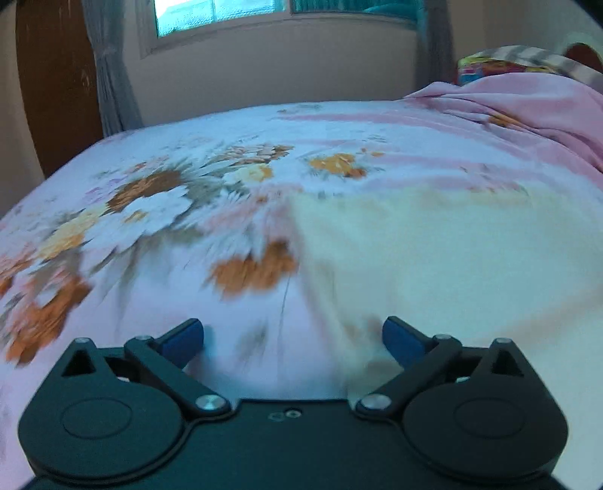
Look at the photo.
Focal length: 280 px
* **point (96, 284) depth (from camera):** 19 centimeters
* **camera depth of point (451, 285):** 16 centimeters
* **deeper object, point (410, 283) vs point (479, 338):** Point (410, 283)
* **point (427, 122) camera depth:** 49 centimeters
